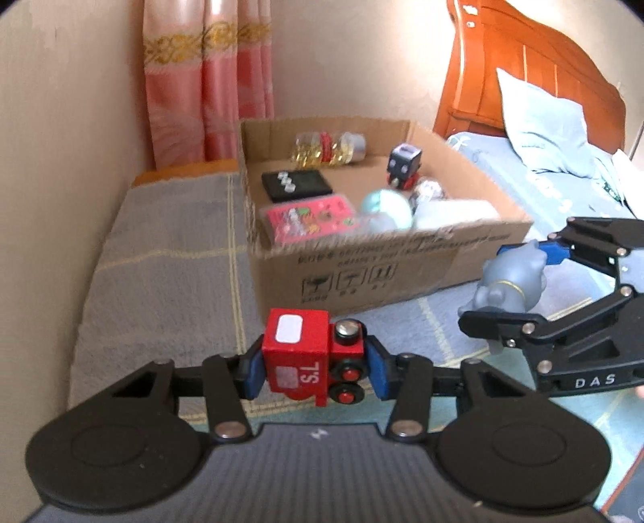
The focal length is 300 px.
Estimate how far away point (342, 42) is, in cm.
81.6
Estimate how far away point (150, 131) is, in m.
0.430
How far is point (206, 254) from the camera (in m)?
0.262
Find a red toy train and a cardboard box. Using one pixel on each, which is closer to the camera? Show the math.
Red toy train: pixel (312, 356), depth ≈ 11.9 cm
Cardboard box: pixel (343, 274), depth ≈ 19.5 cm
Depths: 11.9 < 19.5
Answer: red toy train
